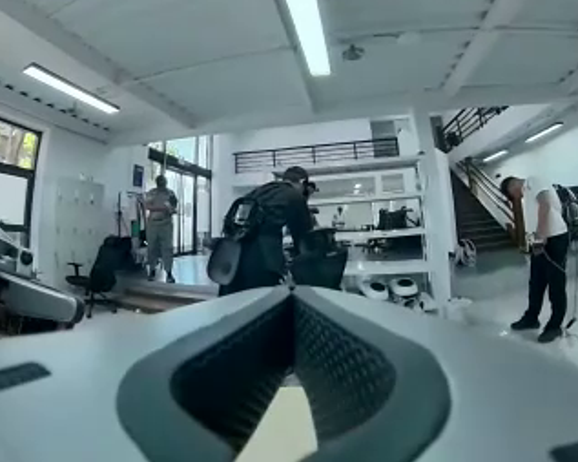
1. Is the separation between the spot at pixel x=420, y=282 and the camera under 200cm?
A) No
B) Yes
A
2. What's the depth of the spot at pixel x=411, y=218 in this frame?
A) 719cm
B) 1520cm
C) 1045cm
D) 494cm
A
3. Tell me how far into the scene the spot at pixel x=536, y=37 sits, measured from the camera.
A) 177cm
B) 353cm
A
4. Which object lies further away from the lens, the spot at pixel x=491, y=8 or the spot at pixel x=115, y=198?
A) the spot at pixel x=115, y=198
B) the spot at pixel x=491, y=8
A
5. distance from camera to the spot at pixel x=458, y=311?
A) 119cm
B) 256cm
B
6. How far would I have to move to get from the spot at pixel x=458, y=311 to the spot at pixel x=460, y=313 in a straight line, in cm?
3cm
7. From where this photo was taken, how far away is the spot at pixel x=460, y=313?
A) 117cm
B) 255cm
B
